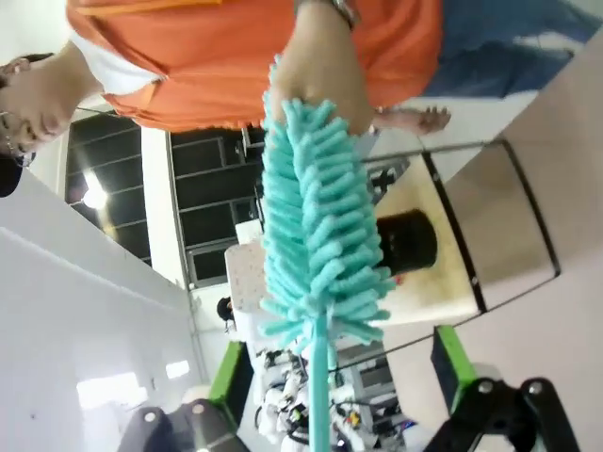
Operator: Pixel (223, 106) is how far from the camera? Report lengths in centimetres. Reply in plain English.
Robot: In this image, the depth of pixel (223, 106) is roughly 58.5 centimetres.
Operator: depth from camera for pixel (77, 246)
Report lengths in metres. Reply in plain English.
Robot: Pixel (77, 246) has a depth from the camera of 2.308 metres.
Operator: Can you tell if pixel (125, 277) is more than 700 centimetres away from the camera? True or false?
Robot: false
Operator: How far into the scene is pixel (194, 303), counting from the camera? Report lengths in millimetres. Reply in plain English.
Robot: Pixel (194, 303) is at a depth of 5459 millimetres.
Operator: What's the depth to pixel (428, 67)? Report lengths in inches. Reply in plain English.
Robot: The estimated depth of pixel (428, 67) from the camera is 20.9 inches.
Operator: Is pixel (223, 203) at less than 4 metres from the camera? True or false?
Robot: false
